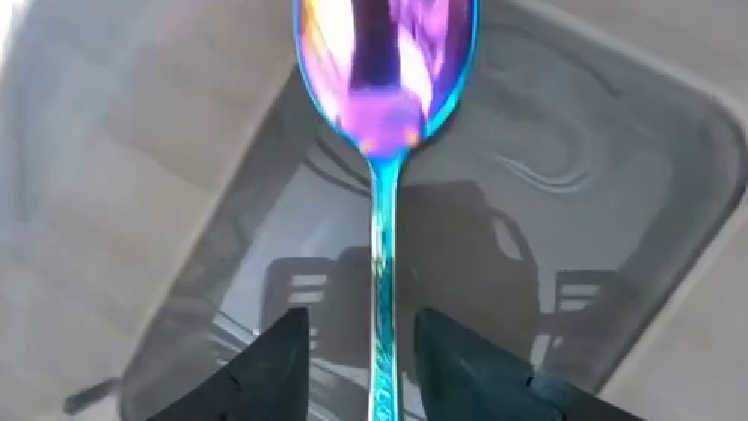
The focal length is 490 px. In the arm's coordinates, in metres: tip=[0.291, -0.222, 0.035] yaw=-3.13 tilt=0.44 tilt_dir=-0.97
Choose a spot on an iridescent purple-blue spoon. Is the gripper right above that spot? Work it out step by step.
Iridescent purple-blue spoon: pixel (382, 71)
Spot straight below the gripper: (380, 312)
Gap right in the picture: about 0.002 m
Gap up in the picture: about 0.057 m
Picture right, in the arm's axes = (cos(yaw), sin(yaw)) = (cos(-3.13), sin(-3.13)) = (-1.000, -0.012)
Picture up, in the arm's axes = (-sin(yaw), cos(yaw)) = (0.012, -1.000)
Move = gap right * picture right + gap up * picture up = 0.002 * (-1.000, -0.012) + 0.057 * (0.012, -1.000) = (-0.001, -0.057) m
Target = tip + move = (0.291, -0.222) + (-0.001, -0.057) = (0.290, -0.279) m
Distance to move = sqrt((-0.001)^2 + (-0.057)^2) = 0.057 m
Lined up (within 0.02 m)? 0.057 >= 0.02, so no
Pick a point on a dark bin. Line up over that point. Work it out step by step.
Dark bin: pixel (599, 178)
Spot straight below the gripper: (380, 312)
Gap right in the picture: about 0.054 m
Gap up in the picture: about 0.034 m
Picture right, in the arm's axes = (cos(yaw), sin(yaw)) = (cos(-3.13), sin(-3.13)) = (-1.000, -0.012)
Picture up, in the arm's axes = (-sin(yaw), cos(yaw)) = (0.012, -1.000)
Move = gap right * picture right + gap up * picture up = 0.054 * (-1.000, -0.012) + 0.034 * (0.012, -1.000) = (-0.054, -0.035) m
Target = tip + move = (0.291, -0.222) + (-0.054, -0.035) = (0.237, -0.257) m
Distance to move = sqrt((-0.054)^2 + (-0.035)^2) = 0.064 m
Lined up to begin with (within 0.02 m)? 0.064 >= 0.02, so no
